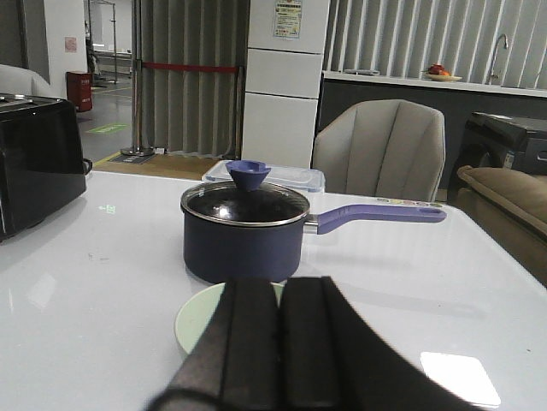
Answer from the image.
The depth at the point at (x=419, y=180) is 1.441 m.
Checking the point at (x=99, y=234) against the point at (x=197, y=247), the one with less depth is the point at (x=197, y=247).
The estimated distance from the point at (x=215, y=204) to the point at (x=99, y=234) is 0.209 m.
The depth of the point at (x=115, y=348) is 0.405 m.
From the viewpoint of this photo, the point at (x=419, y=241) is 0.717 m away.
Going straight from the point at (x=419, y=180) to the point at (x=419, y=241) covers 0.778 m.
